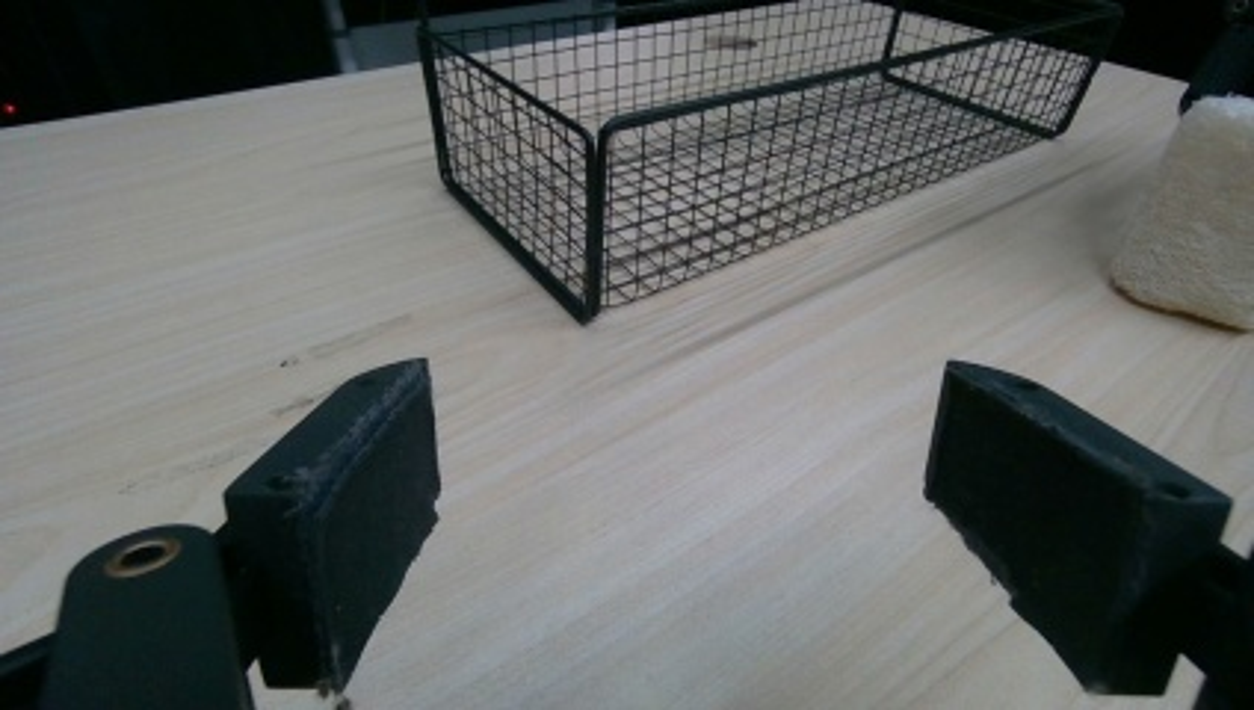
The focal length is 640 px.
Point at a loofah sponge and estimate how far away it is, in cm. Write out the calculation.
Position in the image: (1193, 223)
Endpoints: (1181, 116), (1181, 312)
Apparent size = 312 - 116 = 196 px
Real size ≈ 8.1 cm
Depth = focal length * real size / apparent size = 640 * 8.1 / 196 = 26.4 cm
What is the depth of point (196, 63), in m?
1.23
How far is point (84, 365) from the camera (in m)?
0.24
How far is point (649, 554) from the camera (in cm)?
18.5
